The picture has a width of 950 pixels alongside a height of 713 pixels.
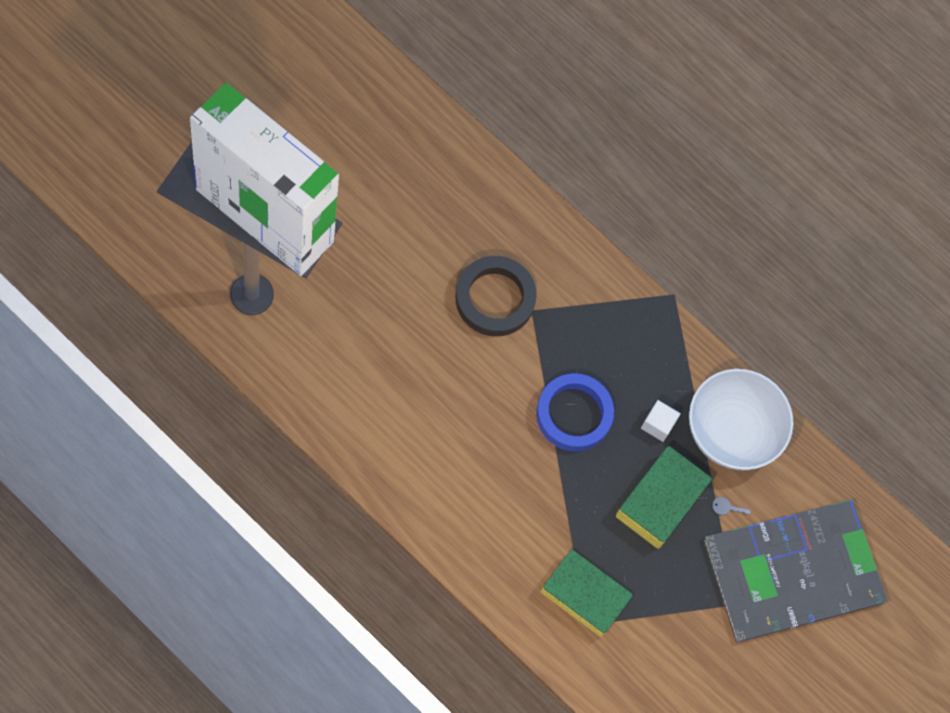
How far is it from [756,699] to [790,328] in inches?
47.60

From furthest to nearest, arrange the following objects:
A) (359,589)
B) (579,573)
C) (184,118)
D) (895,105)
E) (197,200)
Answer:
(895,105) → (359,589) → (184,118) → (579,573) → (197,200)

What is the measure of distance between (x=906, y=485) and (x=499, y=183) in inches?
46.72

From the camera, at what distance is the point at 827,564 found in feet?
8.870

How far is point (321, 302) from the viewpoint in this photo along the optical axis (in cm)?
277.4

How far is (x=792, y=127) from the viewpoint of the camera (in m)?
3.864

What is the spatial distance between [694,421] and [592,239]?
30.8 centimetres

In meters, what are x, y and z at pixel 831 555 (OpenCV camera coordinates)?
(0.482, 0.269, 2.708)

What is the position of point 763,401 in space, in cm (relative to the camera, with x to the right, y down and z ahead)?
(39.9, 6.2, 276.3)

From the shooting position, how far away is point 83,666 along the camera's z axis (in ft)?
11.134

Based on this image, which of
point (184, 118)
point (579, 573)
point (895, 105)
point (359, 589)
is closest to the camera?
point (579, 573)

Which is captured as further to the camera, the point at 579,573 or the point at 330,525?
the point at 330,525

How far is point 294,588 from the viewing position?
2113 millimetres

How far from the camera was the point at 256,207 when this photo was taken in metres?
2.372

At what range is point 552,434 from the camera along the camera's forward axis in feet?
8.911

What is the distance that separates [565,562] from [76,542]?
1017mm

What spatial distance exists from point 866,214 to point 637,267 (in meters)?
1.117

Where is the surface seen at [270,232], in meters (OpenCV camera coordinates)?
(-0.246, -0.149, 2.407)

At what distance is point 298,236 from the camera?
7.699 ft

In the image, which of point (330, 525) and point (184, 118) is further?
point (330, 525)

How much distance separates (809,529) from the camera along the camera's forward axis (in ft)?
8.916

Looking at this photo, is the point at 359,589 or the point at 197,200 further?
the point at 359,589

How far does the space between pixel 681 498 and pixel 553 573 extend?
20.2cm
